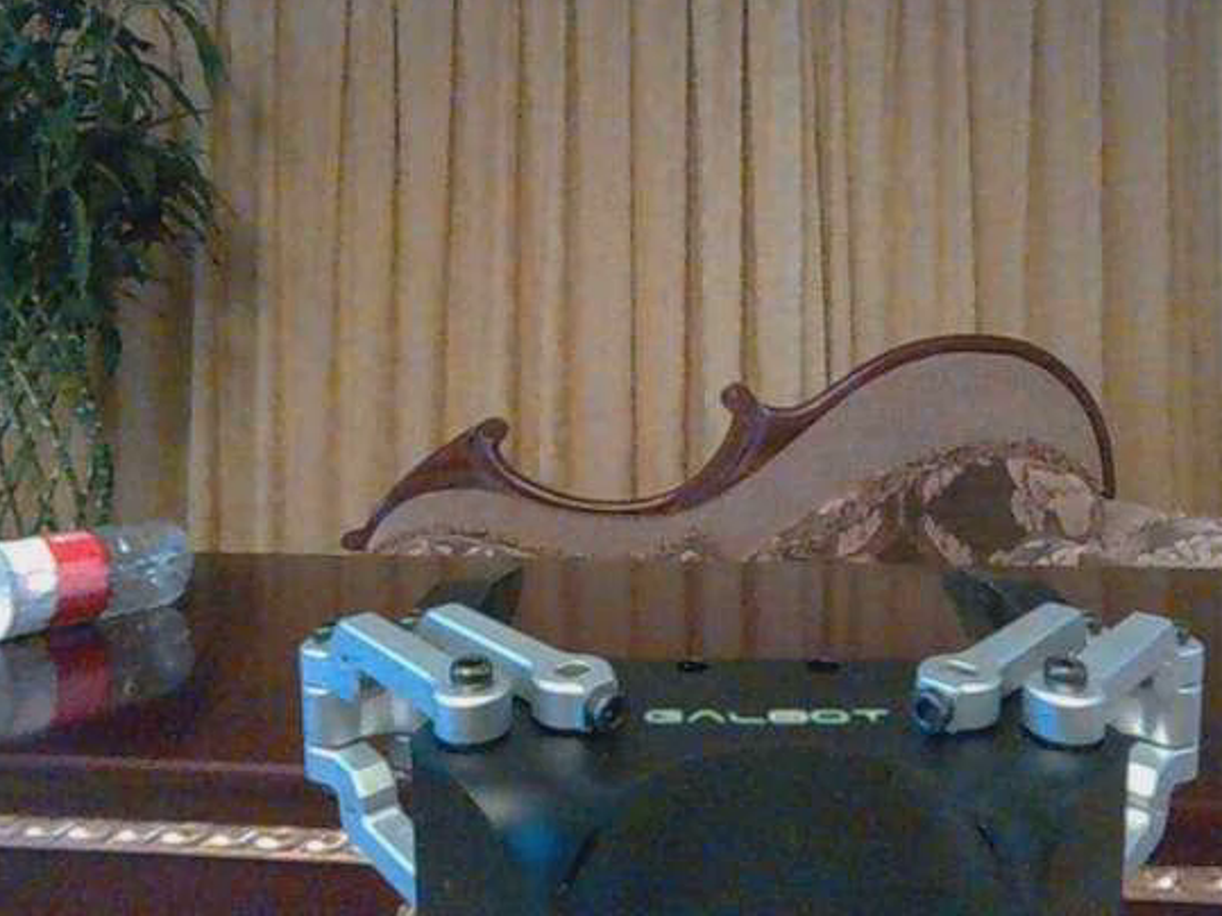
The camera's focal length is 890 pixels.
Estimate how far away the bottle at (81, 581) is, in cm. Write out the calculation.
Physical span ~ 5.9 cm
Edges: (71, 533), (89, 620)
Span in pixels = sqrt((89 - 71)**2 + (620 - 533)**2) = 89 px
Depth = focal length * physical span / span in pixels = 890 * 5.9 / 89 = 59.0 cm
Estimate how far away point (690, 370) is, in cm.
252.3
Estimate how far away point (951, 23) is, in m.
2.511
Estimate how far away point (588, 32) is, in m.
2.563
